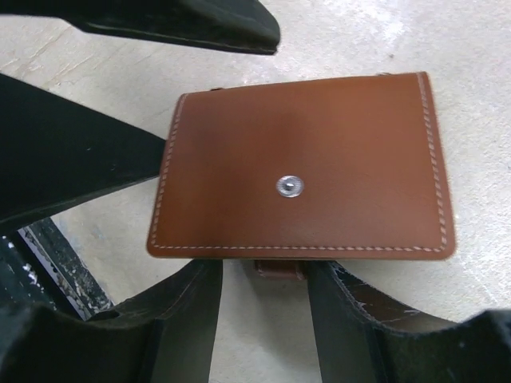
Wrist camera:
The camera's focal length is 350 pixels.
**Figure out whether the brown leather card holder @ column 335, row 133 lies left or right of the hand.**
I'd say right.

